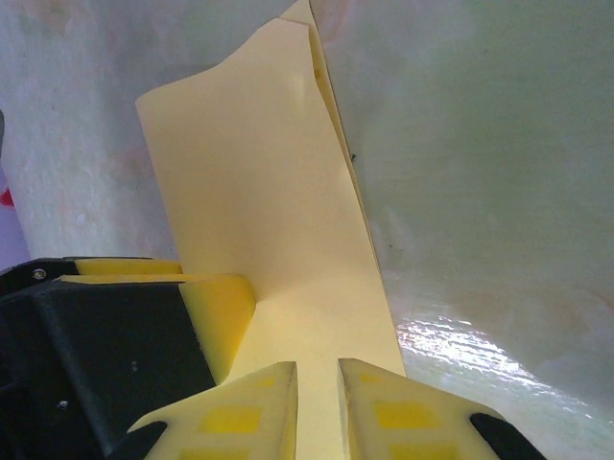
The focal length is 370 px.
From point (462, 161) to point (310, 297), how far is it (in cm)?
7.5

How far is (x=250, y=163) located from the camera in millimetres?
143

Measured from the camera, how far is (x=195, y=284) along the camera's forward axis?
0.382 ft

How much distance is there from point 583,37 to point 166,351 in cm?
12.3

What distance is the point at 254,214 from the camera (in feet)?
0.490

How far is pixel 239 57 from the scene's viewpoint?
0.433ft

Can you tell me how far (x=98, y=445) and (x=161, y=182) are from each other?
12.8 cm

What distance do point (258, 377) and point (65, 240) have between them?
369 mm

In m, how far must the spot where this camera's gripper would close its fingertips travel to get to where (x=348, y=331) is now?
0.039

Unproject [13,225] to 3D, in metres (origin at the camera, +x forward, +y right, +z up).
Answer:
(0.575, -0.460, 0.008)

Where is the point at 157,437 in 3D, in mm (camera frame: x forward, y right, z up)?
(60, -24, -33)

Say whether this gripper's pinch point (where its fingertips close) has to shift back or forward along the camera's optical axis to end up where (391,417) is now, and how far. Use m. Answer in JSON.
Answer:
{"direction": "back", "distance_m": 0.023}

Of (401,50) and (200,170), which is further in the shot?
(200,170)

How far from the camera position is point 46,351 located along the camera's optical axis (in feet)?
0.319

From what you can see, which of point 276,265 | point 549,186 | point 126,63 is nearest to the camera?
point 549,186

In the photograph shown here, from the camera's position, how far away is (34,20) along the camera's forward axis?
0.266 metres

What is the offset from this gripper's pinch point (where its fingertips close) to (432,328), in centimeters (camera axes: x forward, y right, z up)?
(1.4, 3.3, 0.9)

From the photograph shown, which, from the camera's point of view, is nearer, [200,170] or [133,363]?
[133,363]

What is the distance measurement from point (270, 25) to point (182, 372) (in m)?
0.111

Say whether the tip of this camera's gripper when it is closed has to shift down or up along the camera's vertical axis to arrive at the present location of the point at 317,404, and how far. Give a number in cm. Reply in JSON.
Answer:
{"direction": "down", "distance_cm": 3.6}

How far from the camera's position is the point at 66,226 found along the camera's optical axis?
35.2cm

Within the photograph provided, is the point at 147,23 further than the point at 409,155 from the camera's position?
Yes

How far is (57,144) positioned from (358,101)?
30.3 cm

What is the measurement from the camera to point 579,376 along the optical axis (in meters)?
0.083

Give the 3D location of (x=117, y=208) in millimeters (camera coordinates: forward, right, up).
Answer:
(248, -129, 15)

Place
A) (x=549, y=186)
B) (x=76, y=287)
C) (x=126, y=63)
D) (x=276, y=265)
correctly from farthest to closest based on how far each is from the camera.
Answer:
(x=126, y=63) → (x=276, y=265) → (x=76, y=287) → (x=549, y=186)

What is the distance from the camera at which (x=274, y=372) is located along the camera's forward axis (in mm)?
83
